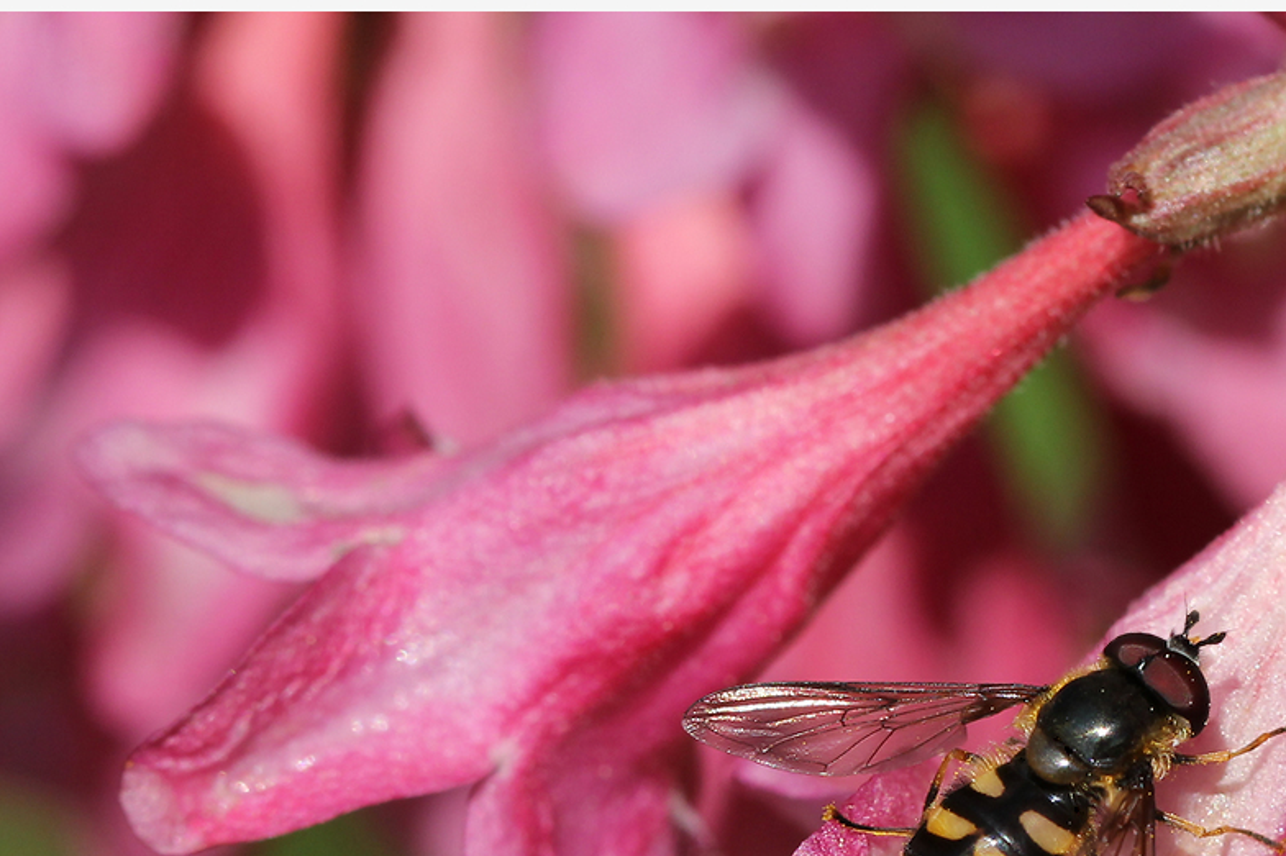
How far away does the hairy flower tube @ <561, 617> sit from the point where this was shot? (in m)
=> roughly 0.07 meters
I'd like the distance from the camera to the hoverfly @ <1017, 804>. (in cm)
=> roughly 8 centimeters
